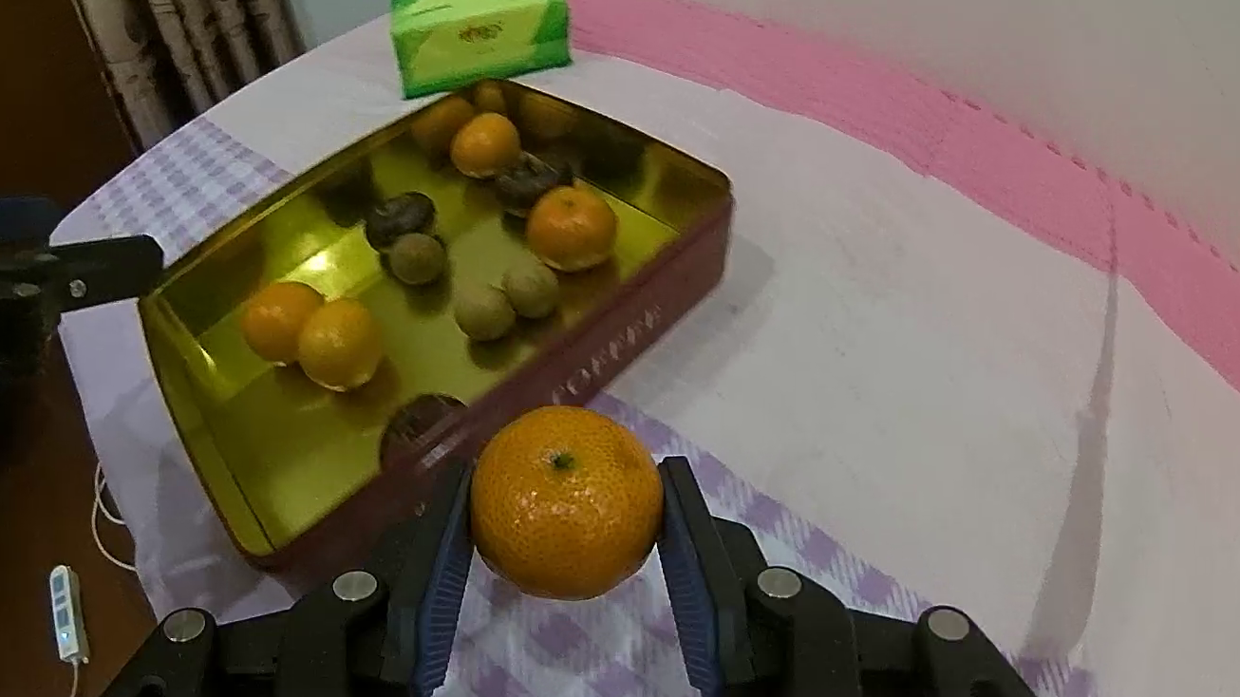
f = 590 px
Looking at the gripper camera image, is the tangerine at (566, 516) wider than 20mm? Yes.
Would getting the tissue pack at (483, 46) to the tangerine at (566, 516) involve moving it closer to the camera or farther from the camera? Closer.
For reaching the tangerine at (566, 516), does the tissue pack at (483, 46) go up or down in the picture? Down.
